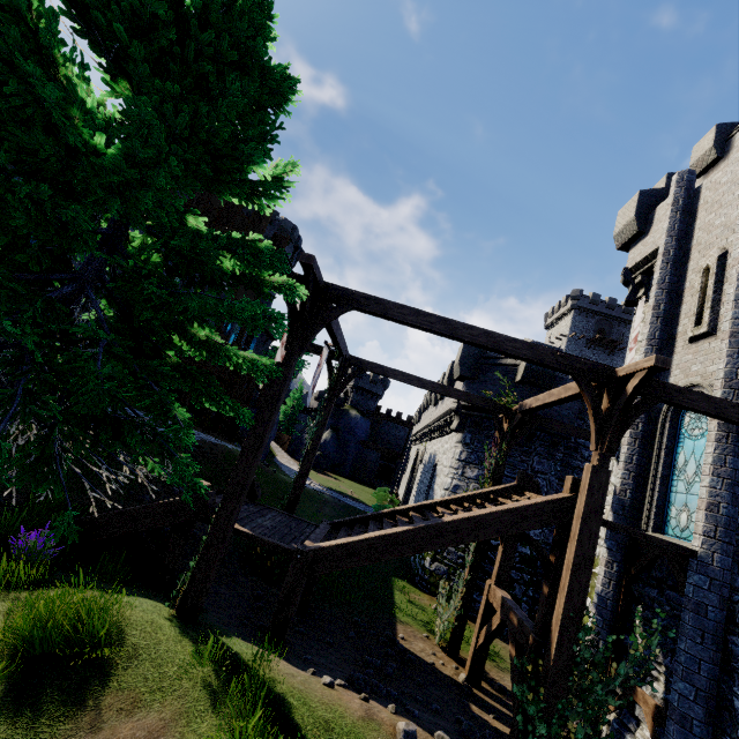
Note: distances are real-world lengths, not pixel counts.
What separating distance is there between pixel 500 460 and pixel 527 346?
612cm

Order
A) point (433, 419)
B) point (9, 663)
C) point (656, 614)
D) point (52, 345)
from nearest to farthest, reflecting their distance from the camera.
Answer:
point (52, 345) < point (9, 663) < point (656, 614) < point (433, 419)

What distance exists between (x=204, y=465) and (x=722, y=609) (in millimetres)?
16298

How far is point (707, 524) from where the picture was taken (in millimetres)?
7527

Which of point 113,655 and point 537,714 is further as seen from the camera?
point 537,714

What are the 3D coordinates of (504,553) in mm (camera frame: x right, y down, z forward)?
(3720, 5093, 10219)

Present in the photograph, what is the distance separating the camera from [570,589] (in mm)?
6164

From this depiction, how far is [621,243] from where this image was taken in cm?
1475

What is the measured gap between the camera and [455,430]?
17.8m

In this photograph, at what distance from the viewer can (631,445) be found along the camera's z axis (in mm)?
10719

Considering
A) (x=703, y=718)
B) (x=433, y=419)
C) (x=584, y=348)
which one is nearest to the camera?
(x=703, y=718)

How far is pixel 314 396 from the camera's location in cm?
6244

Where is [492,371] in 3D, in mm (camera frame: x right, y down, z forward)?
(5793, 82, 17406)

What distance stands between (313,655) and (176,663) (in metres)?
3.64

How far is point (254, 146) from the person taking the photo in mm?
4188

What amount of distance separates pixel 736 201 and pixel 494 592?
12682mm

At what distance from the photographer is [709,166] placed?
16.9m

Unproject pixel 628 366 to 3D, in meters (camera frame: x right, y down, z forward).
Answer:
(4.59, -0.05, 6.55)

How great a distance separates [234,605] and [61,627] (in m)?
4.17

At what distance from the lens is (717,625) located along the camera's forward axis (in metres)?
6.98

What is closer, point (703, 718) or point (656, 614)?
point (703, 718)

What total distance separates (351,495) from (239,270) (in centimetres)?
3585
